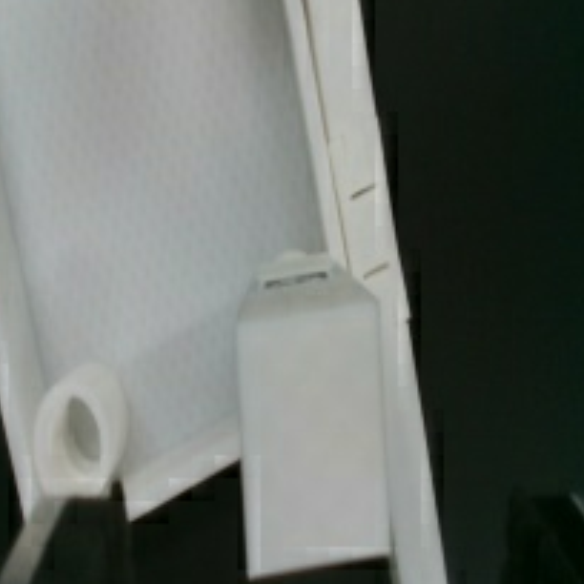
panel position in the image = (135, 233)
